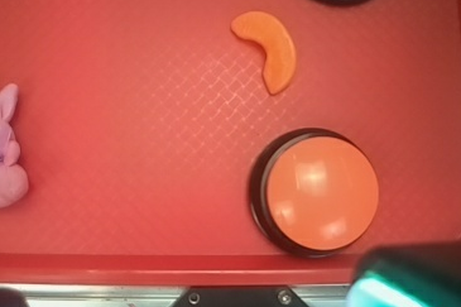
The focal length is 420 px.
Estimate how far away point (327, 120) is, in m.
0.29
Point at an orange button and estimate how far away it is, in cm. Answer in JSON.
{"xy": [321, 190], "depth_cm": 25.5}
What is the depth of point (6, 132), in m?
0.27
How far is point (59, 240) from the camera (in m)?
0.28
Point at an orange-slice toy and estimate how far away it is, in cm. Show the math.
Position in the image: (268, 48)
Edge pixels: (248, 11), (290, 82)
Size in pixels = sqrt((290 - 248)^2 + (82 - 11)^2) = 82 px
True size: about 5.7 cm
Distance from the camera = focal length * true size / size in pixels = 420 * 5.7 / 82 = 29.2 cm
